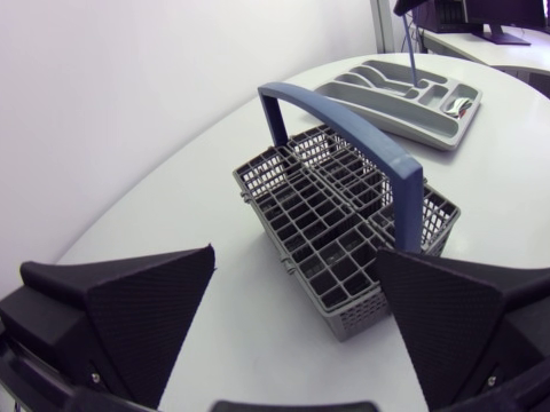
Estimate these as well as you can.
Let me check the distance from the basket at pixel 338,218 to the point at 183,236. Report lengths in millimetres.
309 millimetres
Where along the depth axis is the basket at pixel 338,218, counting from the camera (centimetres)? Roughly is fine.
23 centimetres
